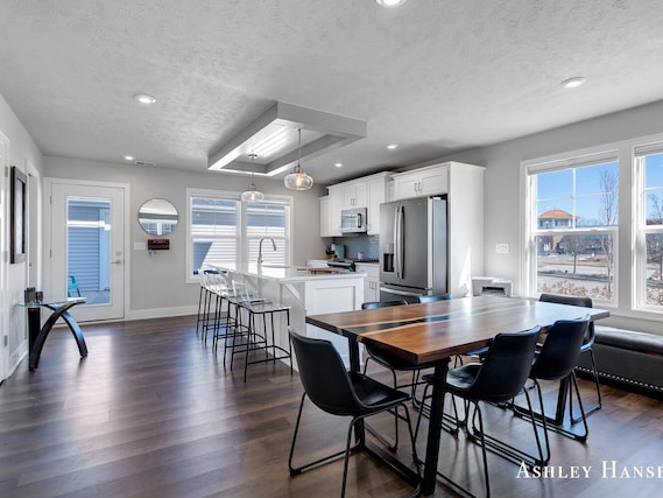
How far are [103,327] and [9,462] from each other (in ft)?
12.2

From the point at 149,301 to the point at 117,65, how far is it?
432 centimetres

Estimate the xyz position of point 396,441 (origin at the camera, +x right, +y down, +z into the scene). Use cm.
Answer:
(40, 117, 224)

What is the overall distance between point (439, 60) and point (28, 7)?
2.52 metres

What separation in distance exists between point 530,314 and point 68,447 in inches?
119

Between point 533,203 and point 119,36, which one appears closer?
point 119,36

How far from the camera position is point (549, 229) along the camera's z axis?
14.1ft

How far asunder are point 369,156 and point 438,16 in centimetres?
336

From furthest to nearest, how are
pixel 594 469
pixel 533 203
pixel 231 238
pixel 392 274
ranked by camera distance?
pixel 231 238
pixel 392 274
pixel 533 203
pixel 594 469

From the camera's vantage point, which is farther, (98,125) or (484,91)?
(98,125)

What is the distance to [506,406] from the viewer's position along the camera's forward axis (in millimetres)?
2737

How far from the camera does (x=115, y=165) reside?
229 inches

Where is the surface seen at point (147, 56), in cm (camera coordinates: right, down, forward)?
(-128, -134, 254)

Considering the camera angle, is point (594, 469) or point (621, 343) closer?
point (594, 469)

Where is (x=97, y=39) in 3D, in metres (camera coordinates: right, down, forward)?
(-1.49, -1.33, 2.33)

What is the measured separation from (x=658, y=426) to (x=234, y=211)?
20.4 ft

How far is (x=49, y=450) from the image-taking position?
2.16m

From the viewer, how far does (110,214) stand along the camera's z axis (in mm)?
5833

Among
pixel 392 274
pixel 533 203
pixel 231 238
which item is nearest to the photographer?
pixel 533 203

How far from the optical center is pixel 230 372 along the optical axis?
3491 mm

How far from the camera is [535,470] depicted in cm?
199

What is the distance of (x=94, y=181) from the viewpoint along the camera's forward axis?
566 centimetres

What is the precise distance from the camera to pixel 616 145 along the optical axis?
363 cm
